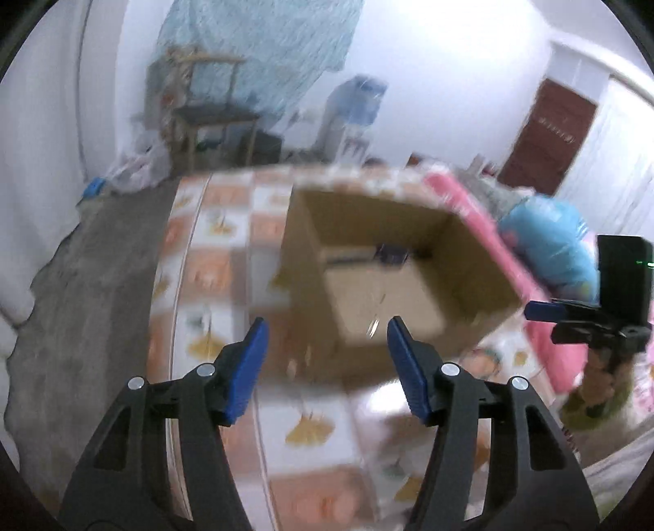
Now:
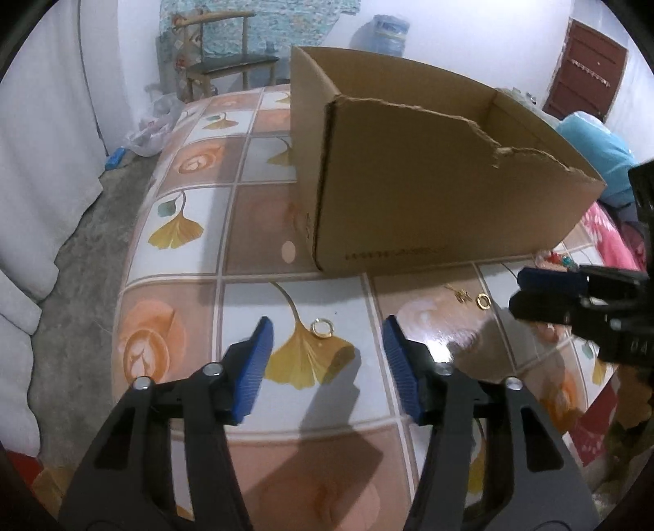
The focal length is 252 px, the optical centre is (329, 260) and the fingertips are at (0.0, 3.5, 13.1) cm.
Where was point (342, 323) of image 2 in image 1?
[328, 414]
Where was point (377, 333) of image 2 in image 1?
[349, 417]
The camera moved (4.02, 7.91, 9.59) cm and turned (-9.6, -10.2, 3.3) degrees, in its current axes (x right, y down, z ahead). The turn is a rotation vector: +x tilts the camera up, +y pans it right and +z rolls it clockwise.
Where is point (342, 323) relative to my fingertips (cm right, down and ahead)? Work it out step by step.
In image 1: (328, 414)
Lens distortion: too large to triangulate
Depth by eye ≈ 14.6 cm
Right of the camera ≈ 0.8 cm
Down from the camera ≈ 3.8 cm
Offset = (right, down, depth) − fingertips = (0.8, 3.8, 14.6) − (0.0, 3.5, 13.1) = (0.8, 0.3, 1.5) cm
Would the fingertips close on that exact spot? maybe
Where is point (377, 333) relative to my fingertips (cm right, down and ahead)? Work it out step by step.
In image 1: (349, 417)
Lens distortion: too large to triangulate
Depth by eye ≈ 14.4 cm
Right of the camera ≈ 2.9 cm
Down from the camera ≈ 4.4 cm
Offset = (right, down, depth) − fingertips = (2.9, 4.4, 14.4) − (0.0, 3.5, 13.1) = (2.9, 0.9, 1.3) cm
Would the fingertips close on that exact spot? maybe
